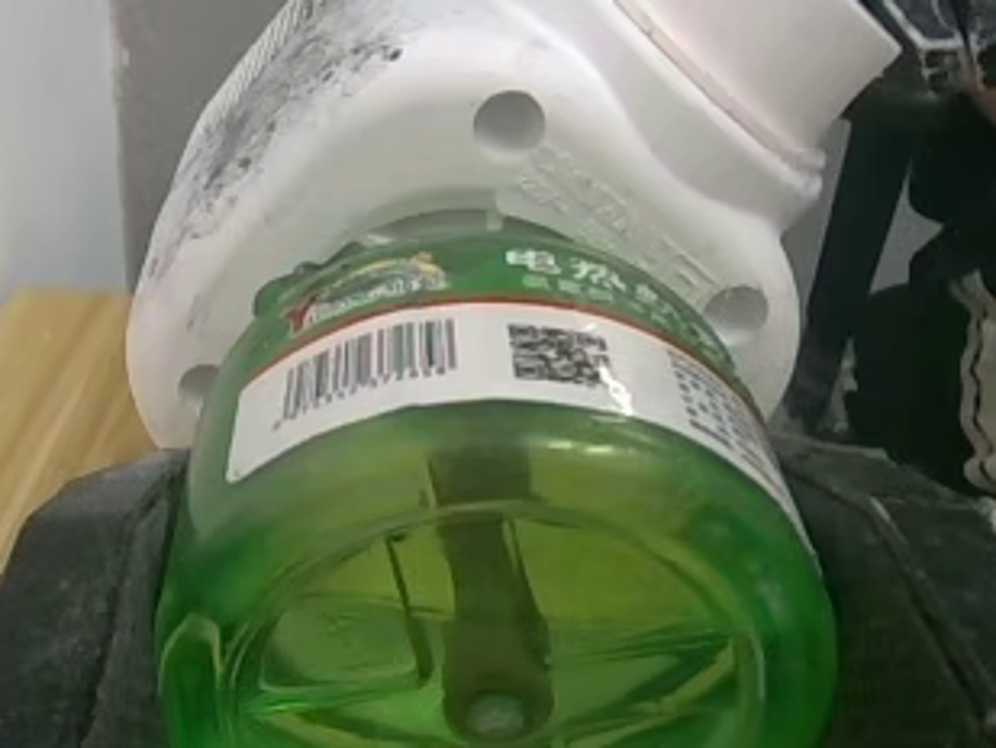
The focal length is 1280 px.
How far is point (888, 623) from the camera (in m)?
0.073
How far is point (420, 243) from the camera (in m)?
0.090
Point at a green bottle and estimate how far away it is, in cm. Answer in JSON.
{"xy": [501, 623], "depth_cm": 7.9}
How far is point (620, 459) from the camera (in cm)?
7.2
